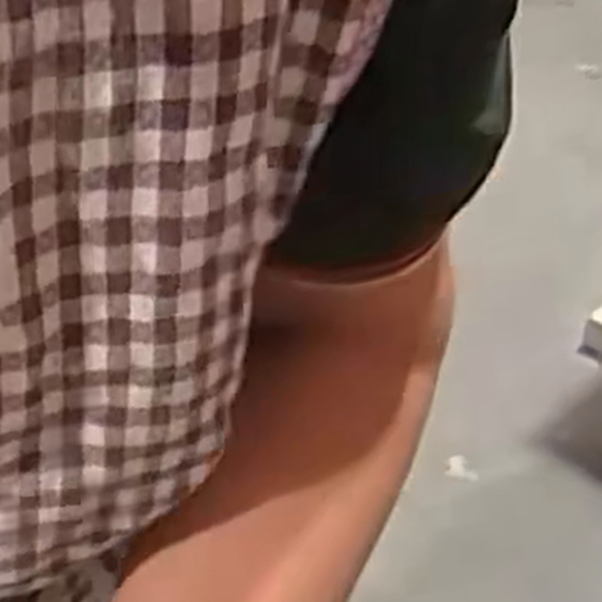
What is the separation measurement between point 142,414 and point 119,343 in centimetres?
2.1

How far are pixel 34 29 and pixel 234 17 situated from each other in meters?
0.04

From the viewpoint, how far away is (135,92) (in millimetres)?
208

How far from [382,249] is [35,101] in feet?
0.45

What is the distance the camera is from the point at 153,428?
25.6cm

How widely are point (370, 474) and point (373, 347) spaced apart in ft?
0.12

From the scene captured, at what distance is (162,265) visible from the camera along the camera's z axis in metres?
0.23

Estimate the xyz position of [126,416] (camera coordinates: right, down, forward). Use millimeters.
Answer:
(-38, 25, 251)

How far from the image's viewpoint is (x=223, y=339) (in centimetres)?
25.4

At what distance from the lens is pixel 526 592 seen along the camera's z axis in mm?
1396

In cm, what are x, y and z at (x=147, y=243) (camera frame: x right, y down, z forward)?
(-3.0, -1.1, 22.7)

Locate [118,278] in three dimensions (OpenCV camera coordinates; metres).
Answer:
(-0.036, -0.004, 0.230)

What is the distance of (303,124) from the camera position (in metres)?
0.25

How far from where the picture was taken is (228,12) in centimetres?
20.7

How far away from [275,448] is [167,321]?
82 mm

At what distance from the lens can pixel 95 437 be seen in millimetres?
254

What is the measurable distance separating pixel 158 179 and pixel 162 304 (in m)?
0.03

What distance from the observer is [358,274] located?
12.70 inches
